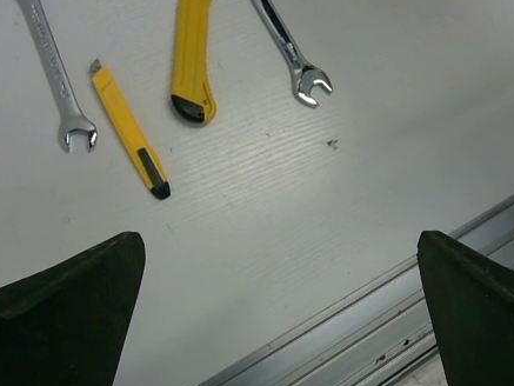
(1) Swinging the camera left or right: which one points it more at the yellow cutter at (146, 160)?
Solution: left
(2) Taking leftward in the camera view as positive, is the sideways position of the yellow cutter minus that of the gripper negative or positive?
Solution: positive
